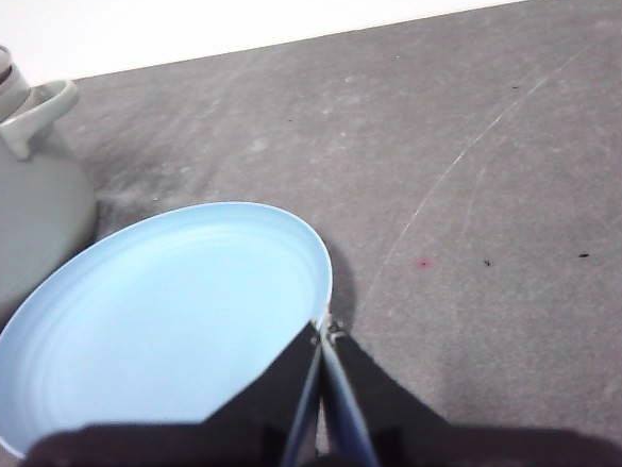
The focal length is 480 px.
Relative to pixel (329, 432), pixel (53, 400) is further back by 6 inches.
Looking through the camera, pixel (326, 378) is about 4 inches away.
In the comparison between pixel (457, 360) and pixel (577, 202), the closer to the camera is pixel (457, 360).
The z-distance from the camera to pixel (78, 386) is 11 inches.
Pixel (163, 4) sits 29 inches from the camera.
